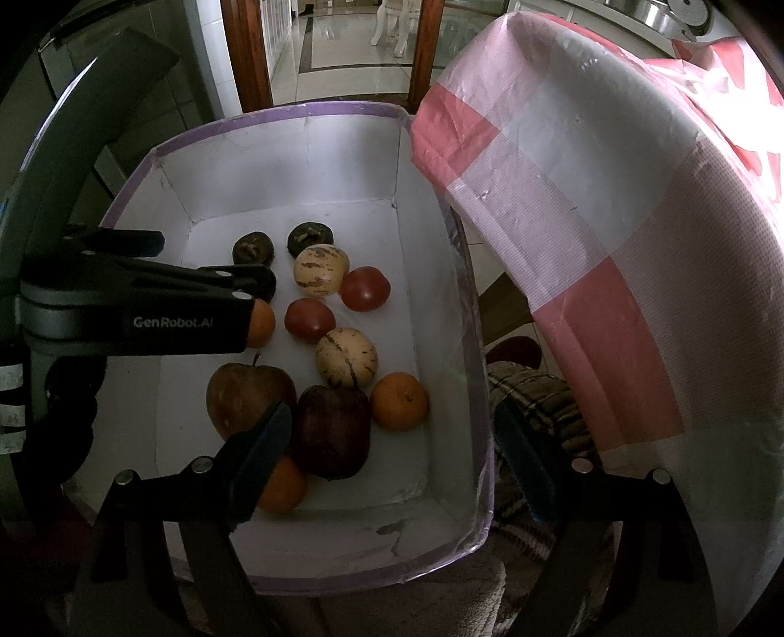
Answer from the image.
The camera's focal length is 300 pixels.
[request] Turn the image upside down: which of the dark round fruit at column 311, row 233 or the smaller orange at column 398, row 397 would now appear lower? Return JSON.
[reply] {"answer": "the dark round fruit"}
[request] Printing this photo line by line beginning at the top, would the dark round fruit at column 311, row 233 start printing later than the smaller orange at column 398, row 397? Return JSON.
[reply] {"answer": "no"}
